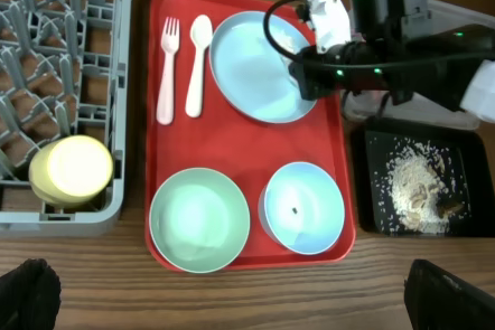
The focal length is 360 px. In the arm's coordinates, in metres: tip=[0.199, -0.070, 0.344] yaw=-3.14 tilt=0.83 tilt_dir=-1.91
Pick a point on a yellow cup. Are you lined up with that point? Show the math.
Yellow cup: pixel (73, 169)
Where the gripper would land if lowered vertically: (123, 267)
Offset right in the image ≈ -0.061 m
Offset up in the image ≈ 0.084 m
Image right, in the arm's axes = (cos(yaw), sin(yaw)) = (cos(-3.14), sin(-3.14)) = (-1.000, -0.002)
Image up, in the arm's axes = (-sin(yaw), cos(yaw)) = (0.002, -1.000)
Move = offset right × image right + offset up × image up = -0.061 × (-1.000, -0.002) + 0.084 × (0.002, -1.000) = (0.061, -0.084) m
Target = tip + move = (0.199, -0.070) + (0.061, -0.084) = (0.260, -0.154) m
Length of the move = √(0.061² + (-0.084)²) = 0.104 m
Lined up (within 0.02 m)? 0.104 ≥ 0.02, so no
